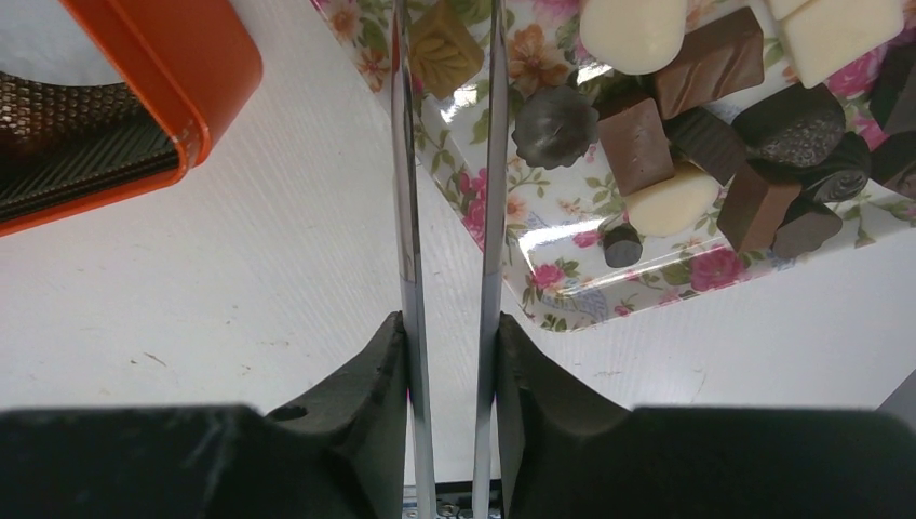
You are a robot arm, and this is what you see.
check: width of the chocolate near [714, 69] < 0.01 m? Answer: No.
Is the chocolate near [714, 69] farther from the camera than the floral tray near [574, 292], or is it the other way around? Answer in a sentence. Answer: Of the chocolate near [714, 69] and the floral tray near [574, 292], the one with the larger depth is the floral tray.
